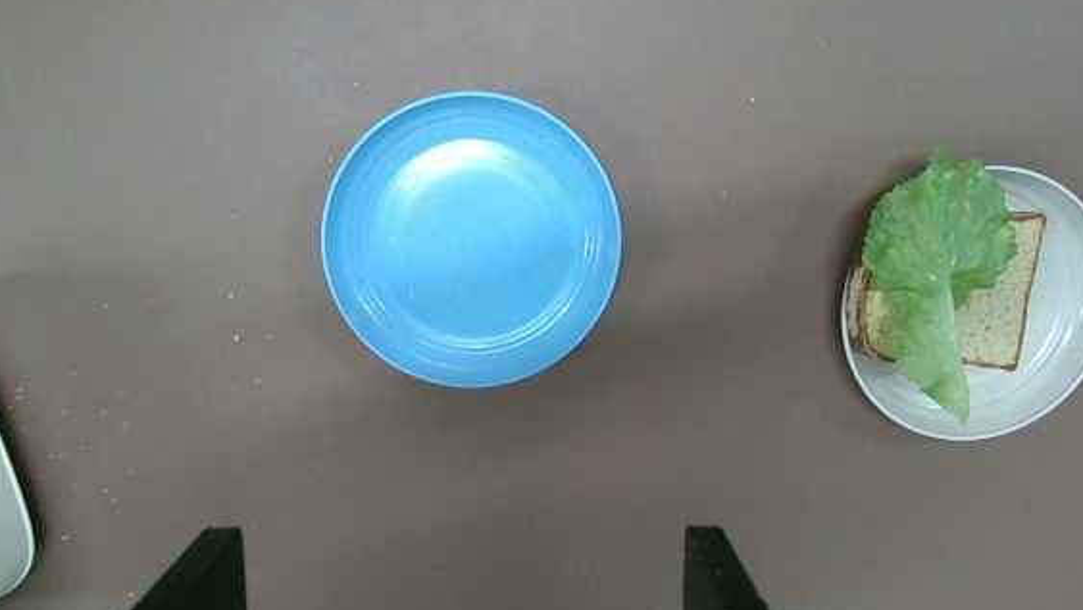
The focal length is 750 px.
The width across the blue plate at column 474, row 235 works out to 20 cm.
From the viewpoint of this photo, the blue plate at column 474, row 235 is 51 cm away.
